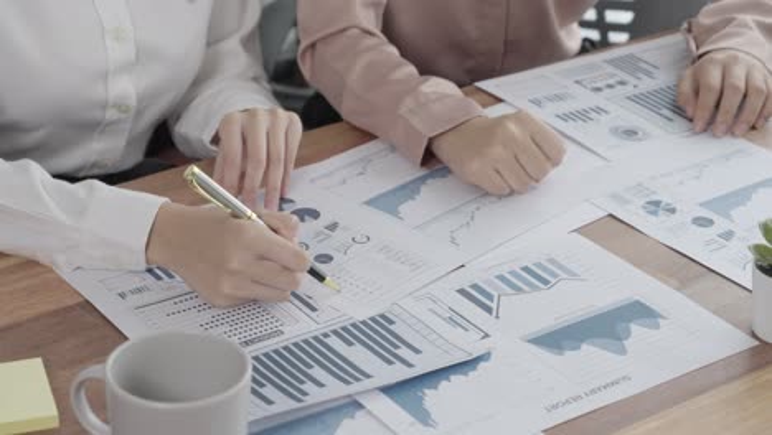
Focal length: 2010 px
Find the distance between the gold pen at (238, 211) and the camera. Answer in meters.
Close to 1.35 m.

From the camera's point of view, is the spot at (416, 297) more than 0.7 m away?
yes

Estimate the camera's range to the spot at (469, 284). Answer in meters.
Roughly 1.36 m.

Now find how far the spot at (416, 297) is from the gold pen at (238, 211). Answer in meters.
Estimated: 0.13 m.

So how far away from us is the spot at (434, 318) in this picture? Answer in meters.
It's roughly 1.32 m from the lens.

